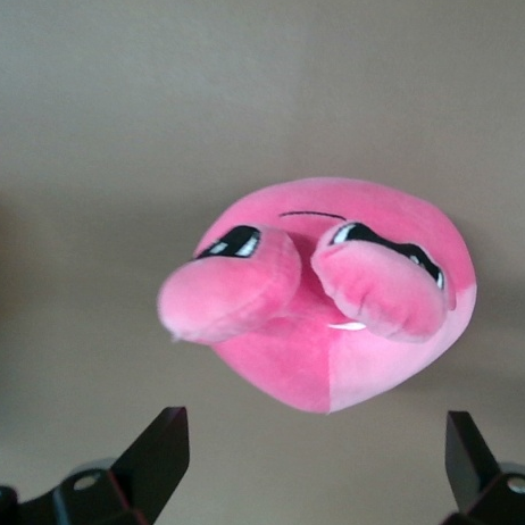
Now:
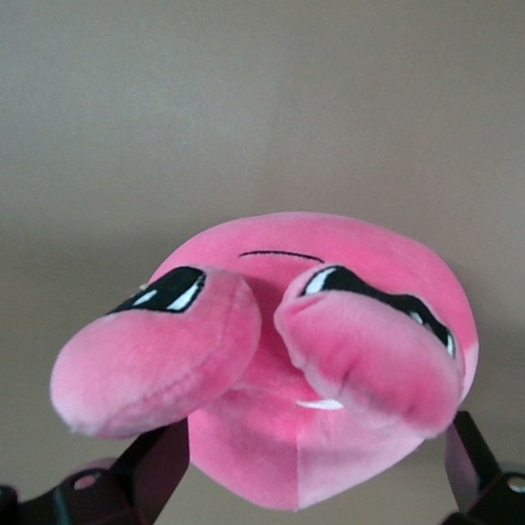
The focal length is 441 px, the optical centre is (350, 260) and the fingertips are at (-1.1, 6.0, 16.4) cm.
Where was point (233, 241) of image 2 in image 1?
[273, 204]
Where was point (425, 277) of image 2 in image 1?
[429, 231]
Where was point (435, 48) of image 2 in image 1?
[442, 22]
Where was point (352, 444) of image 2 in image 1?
[371, 358]
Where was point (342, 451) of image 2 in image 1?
[364, 363]
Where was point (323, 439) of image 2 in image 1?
[348, 353]
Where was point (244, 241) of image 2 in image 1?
[282, 204]
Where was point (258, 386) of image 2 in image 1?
[298, 314]
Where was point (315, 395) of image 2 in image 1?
[342, 317]
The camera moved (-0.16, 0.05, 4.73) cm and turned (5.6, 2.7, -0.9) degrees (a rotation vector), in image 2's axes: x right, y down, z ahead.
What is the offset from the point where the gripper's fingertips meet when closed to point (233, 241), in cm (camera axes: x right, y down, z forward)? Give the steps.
In image 1: (273, 204)
Lens distortion: small
Without the rotation = (273, 204) rotated by (-5.6, -2.7, 0.9) degrees = (253, 246)
Shift in x = 253 - 233 = 20 px
Pixels from centre = 253 - 350 = -97 px
Depth = (focal length * move right - pixels from centre * move ahead) / shift = (441 * (-0.16) - (-97) * 4.73) / 20 = (-70.56 - (-458.81)) / 20 = 388.25 / 20 = 19.4 cm
Right of the camera = (x - centre x) * depth / focal length = (233 - 350) * 19.4 / 441 = -5.1 cm
Down from the camera = (y - centre y) * depth / focal length = (241 - 260) * 19.4 / 441 = -0.8 cm
Offset = (right, down, depth) - fingertips = (-5.1, -0.8, 19.4) - (-1.1, 6.0, 16.4) = (-4.0, -6.8, 3.0) cm
Between the fingers? no
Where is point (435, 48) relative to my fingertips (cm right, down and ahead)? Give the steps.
In image 1: (442, 22)
Lens distortion: small
Without the rotation = (442, 22) rotated by (-5.6, -2.7, 0.9) degrees = (420, 78)
Shift in y = 78 - 48 = 30 px
Pixels from centre = 78 - 260 = -182 px
Depth = (focal length * move down - pixels from centre * move ahead) / shift = (441 * 0.05 - (-182) * 4.73) / 30 = (22.05 - (-860.86)) / 30 = 882.91 / 30 = 29.4 cm
Right of the camera ~ 5.7 cm
Down from the camera ~ -14.3 cm
Offset = (right, down, depth) - fingertips = (5.7, -14.3, 29.4) - (-1.1, 6.0, 16.4) = (6.8, -20.3, 13.0) cm
Between the fingers? no
